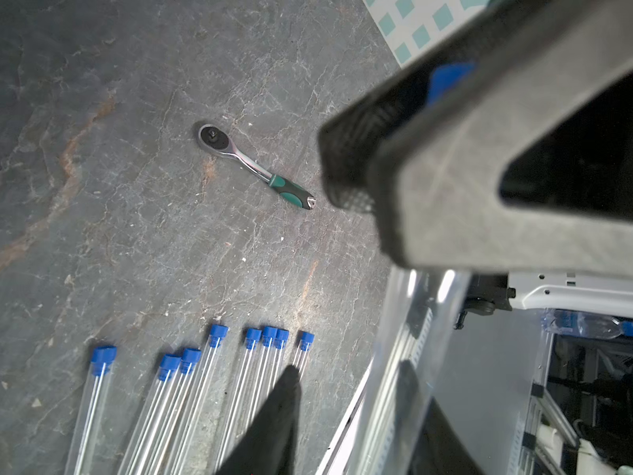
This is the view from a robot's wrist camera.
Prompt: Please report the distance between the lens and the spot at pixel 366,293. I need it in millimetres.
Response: 405 millimetres from the camera.

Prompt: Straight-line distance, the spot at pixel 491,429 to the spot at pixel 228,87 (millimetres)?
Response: Looks like 747 millimetres.

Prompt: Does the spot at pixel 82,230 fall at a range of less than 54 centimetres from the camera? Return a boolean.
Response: True

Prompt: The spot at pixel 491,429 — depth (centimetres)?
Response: The depth is 52.4 centimetres.

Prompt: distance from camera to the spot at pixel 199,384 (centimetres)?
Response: About 28.5 centimetres from the camera.

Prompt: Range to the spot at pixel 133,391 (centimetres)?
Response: 26.3 centimetres, roughly.

